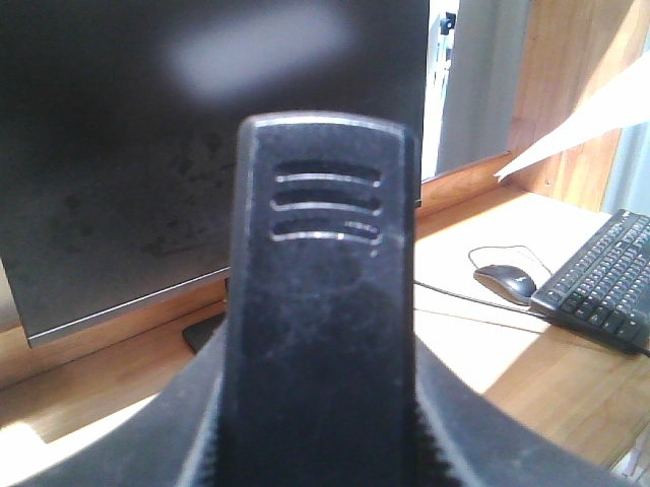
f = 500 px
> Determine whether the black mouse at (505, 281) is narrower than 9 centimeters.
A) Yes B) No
A
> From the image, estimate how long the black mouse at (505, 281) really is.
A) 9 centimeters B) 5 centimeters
A
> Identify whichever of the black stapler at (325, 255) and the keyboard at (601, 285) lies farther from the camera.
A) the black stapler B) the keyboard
B
